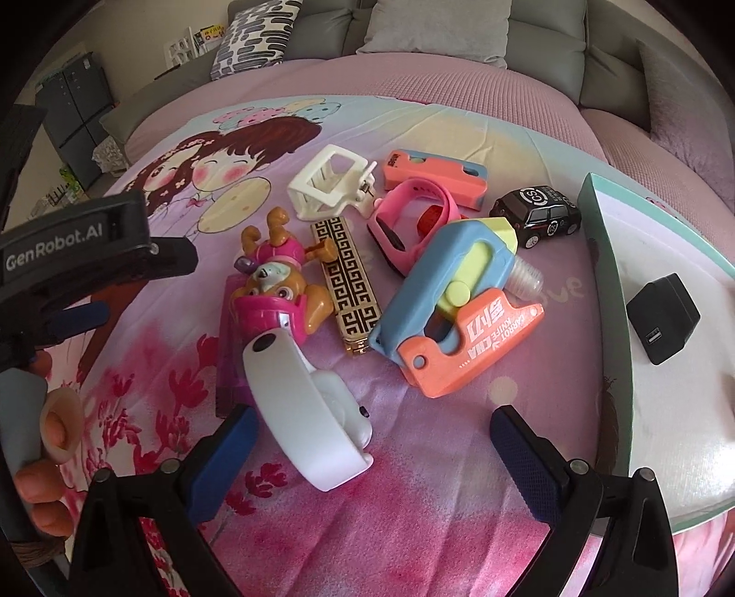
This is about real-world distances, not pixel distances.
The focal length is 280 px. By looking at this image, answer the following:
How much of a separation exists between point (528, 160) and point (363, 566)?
0.998 feet

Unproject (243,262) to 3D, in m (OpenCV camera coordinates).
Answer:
(-0.064, -0.031, 0.128)

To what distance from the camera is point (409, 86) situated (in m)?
0.32

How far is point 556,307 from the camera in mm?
131

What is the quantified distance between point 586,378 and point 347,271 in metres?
0.13

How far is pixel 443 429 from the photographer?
0.361 feet

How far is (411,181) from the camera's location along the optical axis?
0.15 metres

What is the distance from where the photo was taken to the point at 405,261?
0.13 metres

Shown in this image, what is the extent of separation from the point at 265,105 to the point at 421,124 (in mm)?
258

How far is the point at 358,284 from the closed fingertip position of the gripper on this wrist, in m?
0.06

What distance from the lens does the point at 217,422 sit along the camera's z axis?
0.12 m

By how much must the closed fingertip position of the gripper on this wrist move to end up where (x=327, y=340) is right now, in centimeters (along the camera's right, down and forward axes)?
(-2.3, -2.9, 0.5)

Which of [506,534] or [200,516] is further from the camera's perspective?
[506,534]

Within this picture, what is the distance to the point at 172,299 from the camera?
6.00 inches

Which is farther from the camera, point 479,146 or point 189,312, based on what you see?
point 479,146

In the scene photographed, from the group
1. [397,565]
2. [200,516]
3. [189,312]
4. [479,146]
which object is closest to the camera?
[200,516]

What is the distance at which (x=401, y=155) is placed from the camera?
0.17 meters

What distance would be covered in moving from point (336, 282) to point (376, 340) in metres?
0.04

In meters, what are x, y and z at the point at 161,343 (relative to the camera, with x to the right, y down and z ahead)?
(-0.129, 0.012, 0.137)

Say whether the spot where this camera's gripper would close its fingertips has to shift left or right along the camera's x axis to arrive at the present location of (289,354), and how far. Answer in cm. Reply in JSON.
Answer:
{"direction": "left", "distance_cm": 2.8}

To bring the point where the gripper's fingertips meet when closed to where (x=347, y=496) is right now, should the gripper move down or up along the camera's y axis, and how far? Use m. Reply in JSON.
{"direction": "down", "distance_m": 0.033}

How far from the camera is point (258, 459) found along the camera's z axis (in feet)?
0.35

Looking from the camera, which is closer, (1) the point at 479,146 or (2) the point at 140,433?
(2) the point at 140,433

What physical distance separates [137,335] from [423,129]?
29.4cm

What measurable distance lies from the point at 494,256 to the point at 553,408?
0.07 m

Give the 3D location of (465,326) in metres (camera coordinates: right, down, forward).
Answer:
(0.036, 0.001, 0.106)

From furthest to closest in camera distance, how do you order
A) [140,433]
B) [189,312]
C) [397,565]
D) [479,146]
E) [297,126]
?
[297,126] → [479,146] → [189,312] → [140,433] → [397,565]
